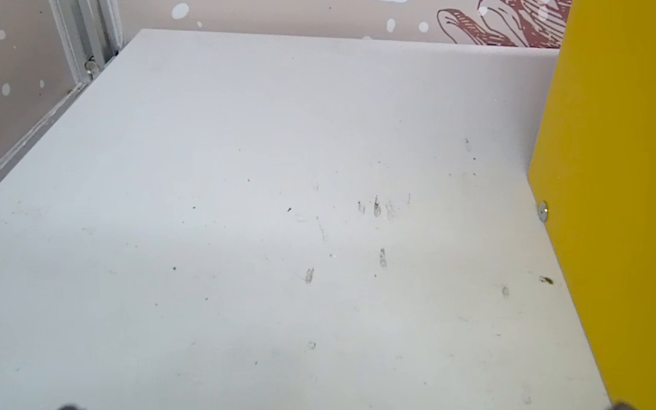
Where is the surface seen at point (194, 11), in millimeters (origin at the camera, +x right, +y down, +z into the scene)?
(-129, -177, 483)

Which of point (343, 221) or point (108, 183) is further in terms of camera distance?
point (108, 183)

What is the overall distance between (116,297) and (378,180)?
6.24 inches

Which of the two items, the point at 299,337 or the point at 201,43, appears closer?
the point at 299,337

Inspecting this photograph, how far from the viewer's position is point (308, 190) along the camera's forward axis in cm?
31.7

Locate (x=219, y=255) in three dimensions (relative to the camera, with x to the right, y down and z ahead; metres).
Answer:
(-0.057, 0.023, 0.282)

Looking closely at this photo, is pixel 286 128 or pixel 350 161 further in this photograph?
pixel 286 128

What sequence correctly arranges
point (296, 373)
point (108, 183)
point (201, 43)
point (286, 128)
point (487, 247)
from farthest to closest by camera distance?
point (201, 43) > point (286, 128) > point (108, 183) > point (487, 247) > point (296, 373)

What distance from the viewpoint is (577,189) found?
0.811 ft

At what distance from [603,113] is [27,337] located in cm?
27.7

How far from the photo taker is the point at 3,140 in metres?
0.419

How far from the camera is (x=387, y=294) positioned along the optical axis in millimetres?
261

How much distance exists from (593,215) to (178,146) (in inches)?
10.06

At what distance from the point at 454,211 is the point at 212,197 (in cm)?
14.5

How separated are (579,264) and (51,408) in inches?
9.41

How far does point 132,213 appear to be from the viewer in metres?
0.306

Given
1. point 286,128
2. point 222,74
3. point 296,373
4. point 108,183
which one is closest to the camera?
point 296,373

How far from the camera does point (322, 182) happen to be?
1.055 ft

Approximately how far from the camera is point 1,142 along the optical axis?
16.43 inches

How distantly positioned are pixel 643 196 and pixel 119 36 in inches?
18.79

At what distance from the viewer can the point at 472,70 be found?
420 mm

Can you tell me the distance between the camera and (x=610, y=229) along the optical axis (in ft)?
0.708

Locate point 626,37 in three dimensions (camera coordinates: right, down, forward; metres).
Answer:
(0.121, -0.064, 0.198)
